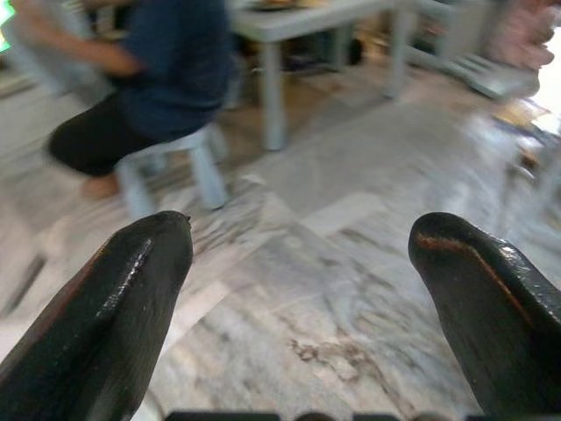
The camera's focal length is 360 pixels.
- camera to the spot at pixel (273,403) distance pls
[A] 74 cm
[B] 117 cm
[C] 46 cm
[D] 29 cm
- [A] 74 cm
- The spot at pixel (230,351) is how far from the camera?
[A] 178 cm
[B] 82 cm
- [B] 82 cm
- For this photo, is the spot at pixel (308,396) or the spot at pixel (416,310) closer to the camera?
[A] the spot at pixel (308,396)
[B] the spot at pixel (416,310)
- [A] the spot at pixel (308,396)
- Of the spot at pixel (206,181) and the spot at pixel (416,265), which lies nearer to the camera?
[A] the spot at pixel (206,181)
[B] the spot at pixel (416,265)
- [B] the spot at pixel (416,265)
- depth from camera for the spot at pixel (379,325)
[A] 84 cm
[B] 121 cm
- [A] 84 cm
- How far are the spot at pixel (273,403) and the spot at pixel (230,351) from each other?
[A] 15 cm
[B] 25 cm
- [A] 15 cm
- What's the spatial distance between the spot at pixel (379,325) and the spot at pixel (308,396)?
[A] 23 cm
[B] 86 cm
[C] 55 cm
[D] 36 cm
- [A] 23 cm
